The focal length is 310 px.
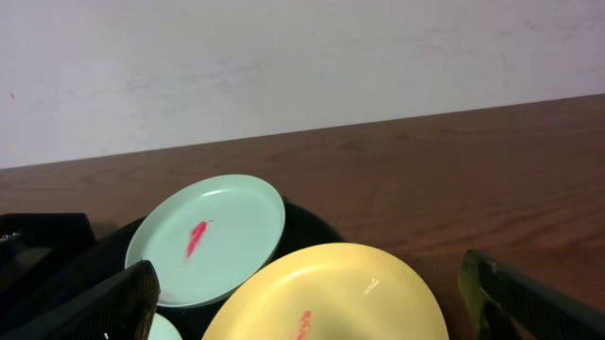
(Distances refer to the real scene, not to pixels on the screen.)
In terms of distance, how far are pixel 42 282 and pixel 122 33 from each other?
40.3 centimetres

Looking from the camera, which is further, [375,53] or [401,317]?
[375,53]

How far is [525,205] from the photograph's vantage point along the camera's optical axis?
1.140 feet

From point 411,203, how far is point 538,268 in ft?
0.461

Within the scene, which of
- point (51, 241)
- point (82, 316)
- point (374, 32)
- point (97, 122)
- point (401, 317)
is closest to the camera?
point (82, 316)

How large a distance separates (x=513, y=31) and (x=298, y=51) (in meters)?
0.364

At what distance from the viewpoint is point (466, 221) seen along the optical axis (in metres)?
0.341

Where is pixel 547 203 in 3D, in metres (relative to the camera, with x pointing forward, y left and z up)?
(0.343, -0.280, -0.039)

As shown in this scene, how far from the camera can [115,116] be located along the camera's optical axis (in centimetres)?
60.9

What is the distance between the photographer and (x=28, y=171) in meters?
0.683

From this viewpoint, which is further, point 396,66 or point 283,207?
point 396,66

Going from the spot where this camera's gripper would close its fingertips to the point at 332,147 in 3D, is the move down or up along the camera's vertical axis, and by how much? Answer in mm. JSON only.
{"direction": "up", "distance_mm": 72}

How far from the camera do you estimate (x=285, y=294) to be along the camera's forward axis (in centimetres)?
27.5

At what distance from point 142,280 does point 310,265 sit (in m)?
0.216

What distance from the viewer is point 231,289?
11.25 inches

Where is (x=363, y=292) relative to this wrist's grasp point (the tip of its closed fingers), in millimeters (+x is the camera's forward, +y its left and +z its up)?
(162, -54, -69)

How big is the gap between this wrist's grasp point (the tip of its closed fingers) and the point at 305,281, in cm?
19.7

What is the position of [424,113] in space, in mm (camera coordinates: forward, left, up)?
(591, -242, 106)

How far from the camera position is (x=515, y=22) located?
50.3cm

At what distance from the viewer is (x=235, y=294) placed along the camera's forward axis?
27.4 cm

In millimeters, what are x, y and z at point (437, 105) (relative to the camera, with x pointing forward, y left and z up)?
(581, -261, 121)

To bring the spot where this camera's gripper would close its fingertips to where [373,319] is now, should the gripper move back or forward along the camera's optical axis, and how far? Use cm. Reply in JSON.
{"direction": "forward", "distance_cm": 14.4}

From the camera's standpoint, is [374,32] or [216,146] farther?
[216,146]

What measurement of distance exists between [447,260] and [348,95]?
1.187 feet

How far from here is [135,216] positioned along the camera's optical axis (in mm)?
456

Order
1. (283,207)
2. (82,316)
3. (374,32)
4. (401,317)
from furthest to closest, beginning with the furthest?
1. (374,32)
2. (283,207)
3. (401,317)
4. (82,316)

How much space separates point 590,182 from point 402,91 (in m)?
0.307
